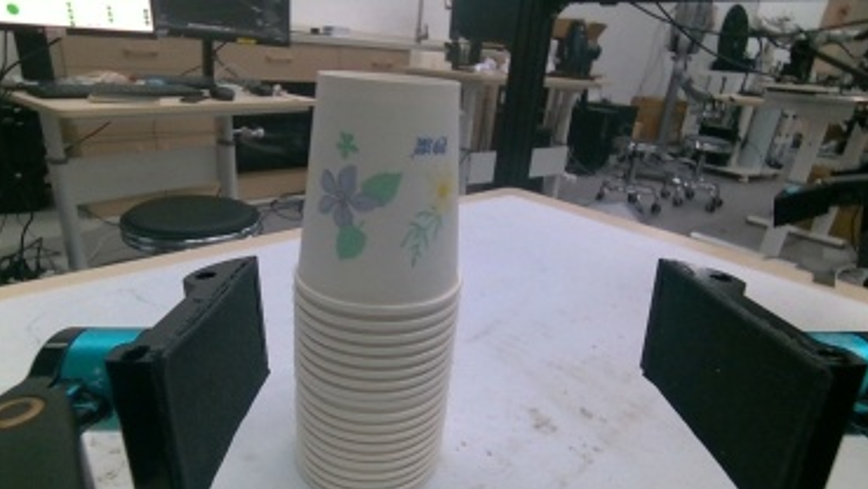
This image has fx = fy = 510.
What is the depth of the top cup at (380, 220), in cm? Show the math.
Actual span ≈ 8.0 cm
Endpoints: (376, 304), (387, 74)
Span in pixels = √((387 - 376)² + (304 - 74)²) = 230 px
Depth = focal length · actual span / span in pixels = 510 · 8.0 / 230 = 17.7 cm
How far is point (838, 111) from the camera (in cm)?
135.9
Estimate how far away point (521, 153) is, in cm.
151.5
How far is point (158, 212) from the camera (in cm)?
120.2
